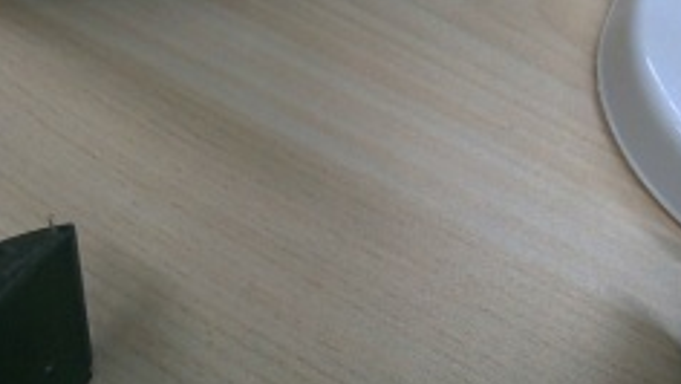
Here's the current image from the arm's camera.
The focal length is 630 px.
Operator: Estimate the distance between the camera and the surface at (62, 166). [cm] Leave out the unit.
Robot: 11.2
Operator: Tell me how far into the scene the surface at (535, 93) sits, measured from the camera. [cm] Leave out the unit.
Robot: 12.1
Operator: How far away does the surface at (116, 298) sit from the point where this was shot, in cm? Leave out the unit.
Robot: 10.0
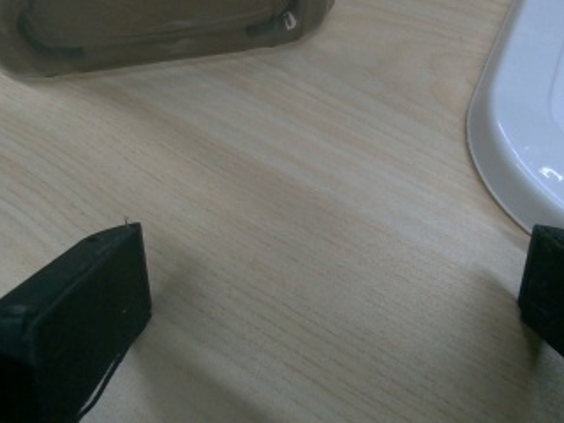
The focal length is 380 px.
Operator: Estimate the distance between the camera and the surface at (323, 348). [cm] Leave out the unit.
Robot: 9.1
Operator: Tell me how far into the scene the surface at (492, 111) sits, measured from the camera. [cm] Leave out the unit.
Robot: 10.9
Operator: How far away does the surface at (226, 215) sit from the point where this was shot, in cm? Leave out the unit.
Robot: 10.9
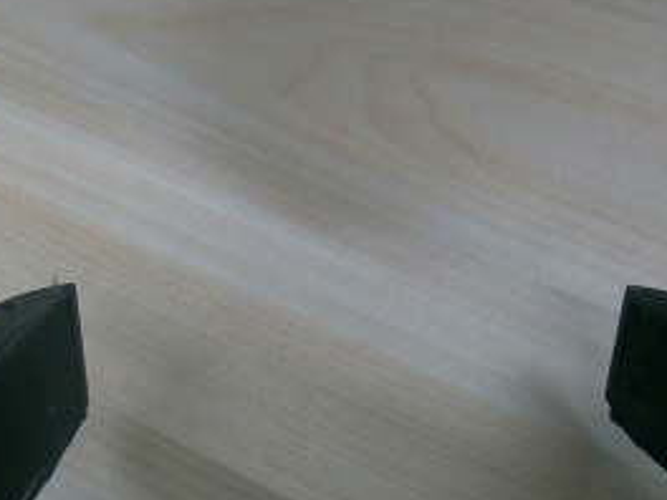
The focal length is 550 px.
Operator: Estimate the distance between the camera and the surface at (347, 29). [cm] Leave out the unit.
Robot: 14.6
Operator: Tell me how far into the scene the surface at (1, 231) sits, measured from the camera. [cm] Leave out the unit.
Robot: 11.9
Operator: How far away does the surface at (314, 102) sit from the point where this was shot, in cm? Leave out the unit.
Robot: 13.6
